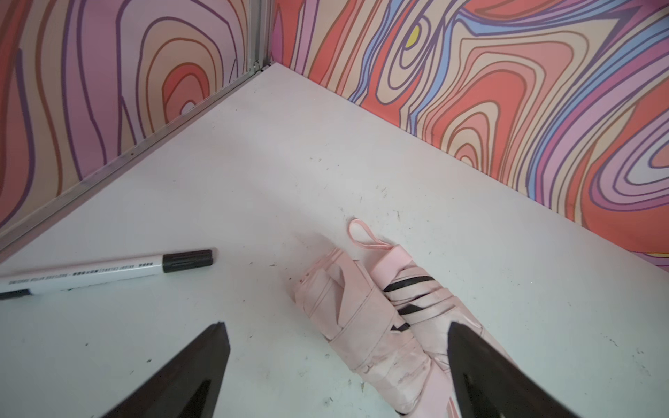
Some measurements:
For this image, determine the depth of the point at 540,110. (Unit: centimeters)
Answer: roughly 41.1 cm
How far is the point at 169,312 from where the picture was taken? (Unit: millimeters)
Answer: roughly 195 mm
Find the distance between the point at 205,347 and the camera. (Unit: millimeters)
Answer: roughly 81 mm
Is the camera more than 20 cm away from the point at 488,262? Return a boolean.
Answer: true
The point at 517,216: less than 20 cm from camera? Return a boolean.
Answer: false
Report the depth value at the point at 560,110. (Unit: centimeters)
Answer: roughly 40.2 cm
